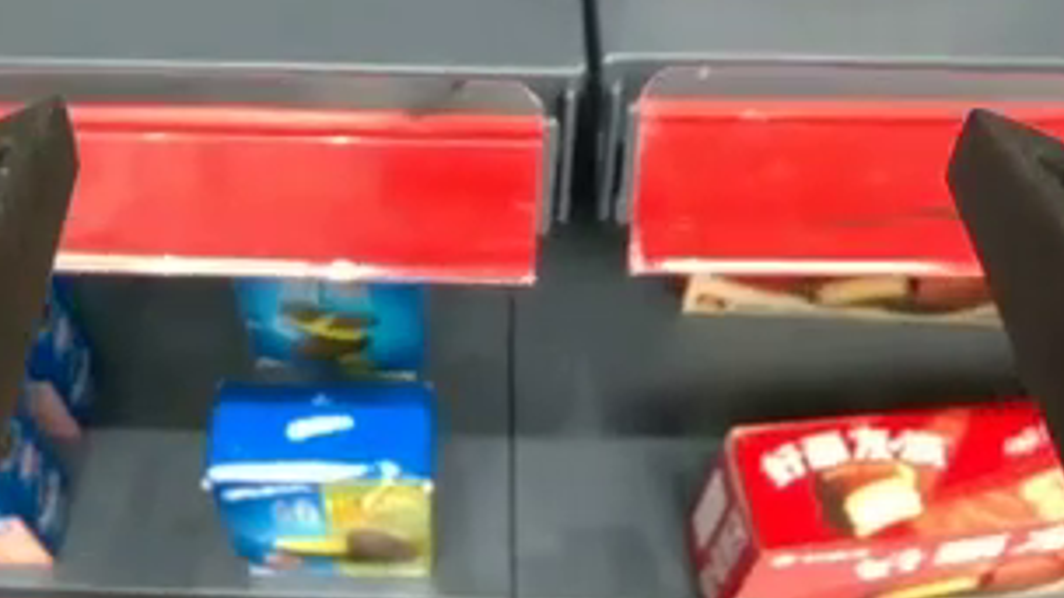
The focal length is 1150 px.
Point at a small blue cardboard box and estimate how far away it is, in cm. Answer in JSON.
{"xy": [323, 445], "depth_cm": 47.3}
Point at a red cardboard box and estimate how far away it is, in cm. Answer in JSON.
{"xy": [869, 512], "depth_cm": 46.7}
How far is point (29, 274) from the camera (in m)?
0.107
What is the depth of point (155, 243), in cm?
25.6
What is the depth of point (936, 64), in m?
0.235
